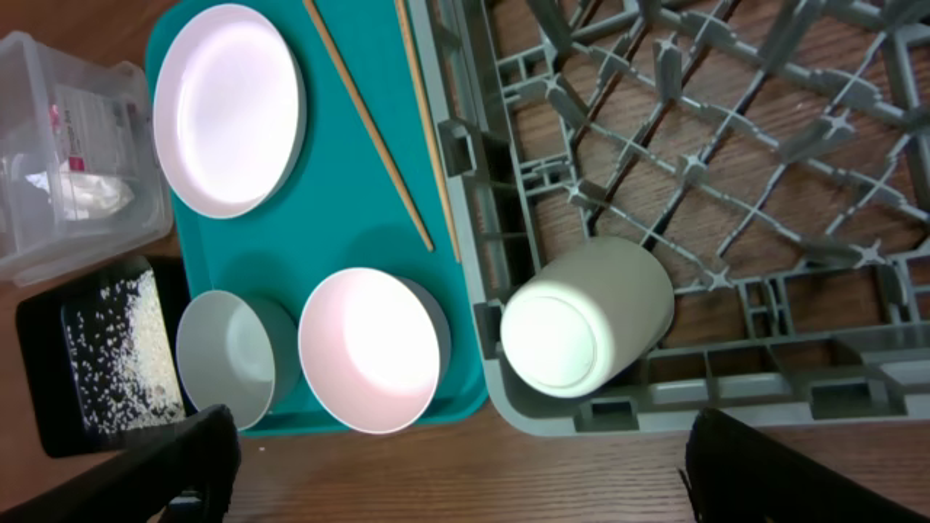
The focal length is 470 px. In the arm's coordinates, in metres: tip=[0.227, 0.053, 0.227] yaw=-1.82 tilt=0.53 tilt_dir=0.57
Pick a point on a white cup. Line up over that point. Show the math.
White cup: pixel (589, 313)
Going straight down, the gripper lands at: (570, 320)
Gap right in the image ≈ 0.008 m
Gap up in the image ≈ 0.004 m
Image right, in the arm's axes = (cos(yaw), sin(yaw)) = (cos(-1.82), sin(-1.82)) = (-0.247, -0.969)
Image up, in the arm's axes = (-sin(yaw), cos(yaw)) = (0.969, -0.247)
Move = gap right × image right + gap up × image up = 0.008 × (-0.247, -0.969) + 0.004 × (0.969, -0.247) = (0.002, -0.009) m
Target = tip + move = (0.227, 0.053) + (0.002, -0.009) = (0.229, 0.044) m
Length of the move = √(0.002² + (-0.009)²) = 0.009 m
Lined up before the move (within 0.02 m)? 0.009 < 0.02, so yes
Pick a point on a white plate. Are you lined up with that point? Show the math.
White plate: pixel (230, 108)
Going straight down, the gripper lands at: (570, 320)
Gap right in the image ≈ -0.335 m
Gap up in the image ≈ 0.148 m
Image right, in the arm's axes = (cos(yaw), sin(yaw)) = (cos(-1.82), sin(-1.82)) = (-0.247, -0.969)
Image up, in the arm's axes = (-sin(yaw), cos(yaw)) = (0.969, -0.247)
Move = gap right × image right + gap up × image up = -0.335 × (-0.247, -0.969) + 0.148 × (0.969, -0.247) = (0.226, 0.288) m
Target = tip + move = (0.227, 0.053) + (0.226, 0.288) = (0.453, 0.341) m
Length of the move = √(0.226² + 0.288²) = 0.366 m
Lined up (within 0.02 m)? 0.366 ≥ 0.02, so no
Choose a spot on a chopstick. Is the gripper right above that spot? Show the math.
Chopstick: pixel (417, 224)
Going straight down, the gripper lands at: (570, 320)
Gap right in the image ≈ -0.136 m
Gap up in the image ≈ 0.042 m
Image right, in the arm's axes = (cos(yaw), sin(yaw)) = (cos(-1.82), sin(-1.82)) = (-0.247, -0.969)
Image up, in the arm's axes = (-sin(yaw), cos(yaw)) = (0.969, -0.247)
Move = gap right × image right + gap up × image up = -0.136 × (-0.247, -0.969) + 0.042 × (0.969, -0.247) = (0.074, 0.121) m
Target = tip + move = (0.227, 0.053) + (0.074, 0.121) = (0.301, 0.174) m
Length of the move = √(0.074² + 0.121²) = 0.142 m
Lined up (within 0.02 m)? 0.142 ≥ 0.02, so no
